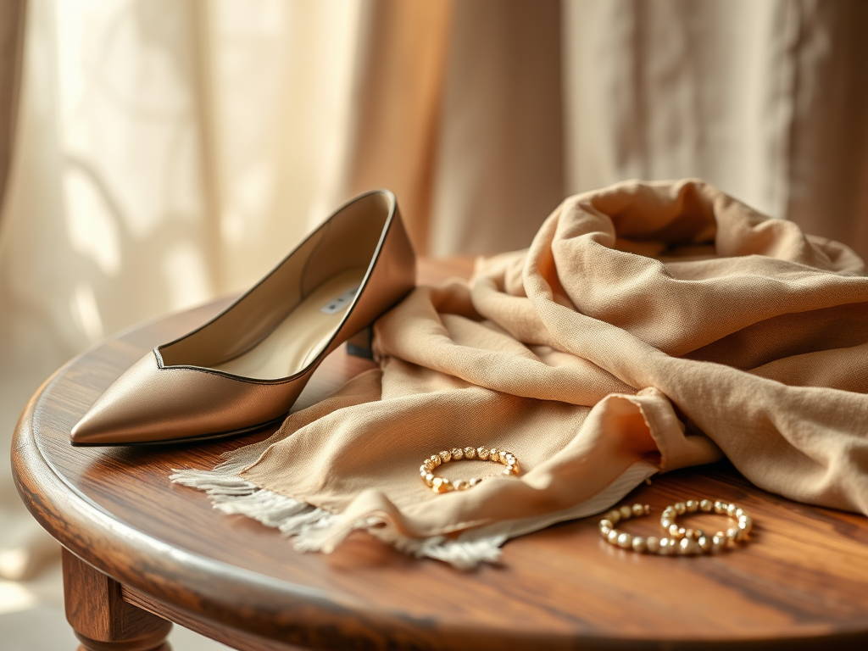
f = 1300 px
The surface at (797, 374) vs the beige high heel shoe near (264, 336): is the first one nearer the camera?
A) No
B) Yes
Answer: B)
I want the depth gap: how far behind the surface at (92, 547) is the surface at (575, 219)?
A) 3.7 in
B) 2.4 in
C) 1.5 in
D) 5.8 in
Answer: D)
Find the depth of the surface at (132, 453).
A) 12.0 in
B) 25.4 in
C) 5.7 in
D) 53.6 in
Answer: B)
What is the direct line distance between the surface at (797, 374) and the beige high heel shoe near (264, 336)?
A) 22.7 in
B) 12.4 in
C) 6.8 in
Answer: B)
